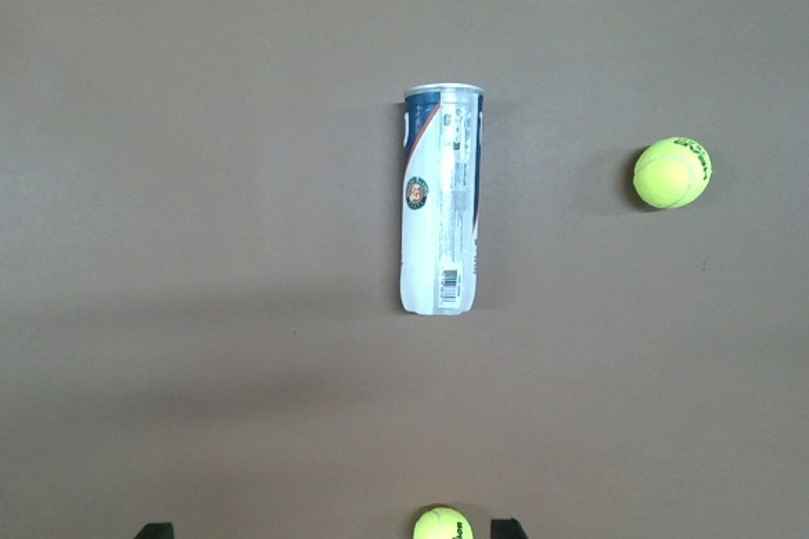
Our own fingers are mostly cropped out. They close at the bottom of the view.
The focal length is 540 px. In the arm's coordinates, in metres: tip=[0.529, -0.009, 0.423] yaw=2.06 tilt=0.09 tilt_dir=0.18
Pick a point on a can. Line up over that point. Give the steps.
Can: at (443, 112)
Where the gripper would land: (365, 308)
Error right in the image: about 0.074 m
Error up in the image: about 0.187 m
Image right, in the arm's axes = (cos(yaw), sin(yaw)) = (cos(2.06), sin(2.06)) = (-0.470, 0.883)
Image up, in the arm's axes = (-sin(yaw), cos(yaw)) = (-0.883, -0.470)
Move = error right * image right + error up * image up = 0.074 * (-0.470, 0.883) + 0.187 * (-0.883, -0.470) = (-0.200, -0.023) m
Target = tip + move = (0.529, -0.009) + (-0.200, -0.023) = (0.329, -0.032) m
Distance to move = sqrt((-0.200)^2 + (-0.023)^2) = 0.201 m
Lined up to begin with (within 0.02 m)? 0.201 >= 0.02, so no
